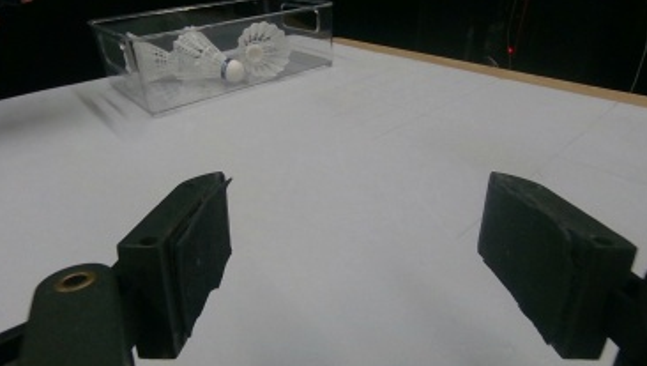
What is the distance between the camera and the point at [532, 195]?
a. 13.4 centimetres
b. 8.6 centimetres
b. 8.6 centimetres
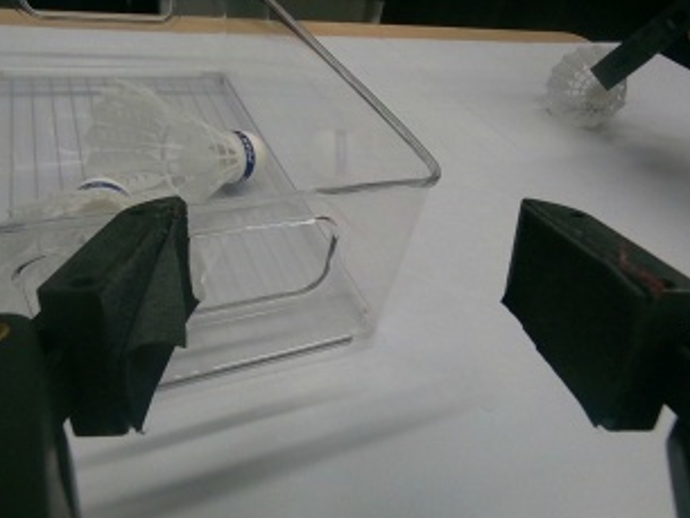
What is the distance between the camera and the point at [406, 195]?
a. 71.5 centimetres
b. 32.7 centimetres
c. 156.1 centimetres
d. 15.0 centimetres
d. 15.0 centimetres
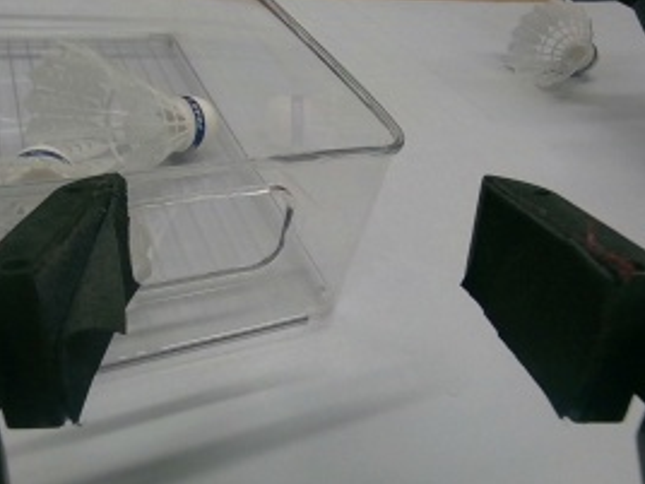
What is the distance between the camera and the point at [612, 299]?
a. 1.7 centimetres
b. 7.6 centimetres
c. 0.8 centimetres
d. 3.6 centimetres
b. 7.6 centimetres
